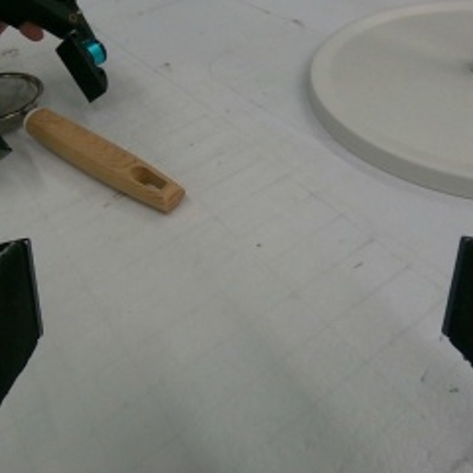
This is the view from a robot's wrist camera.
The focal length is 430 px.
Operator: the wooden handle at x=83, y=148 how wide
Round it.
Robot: 2 centimetres
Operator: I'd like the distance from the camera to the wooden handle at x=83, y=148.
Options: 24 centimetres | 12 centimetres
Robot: 24 centimetres
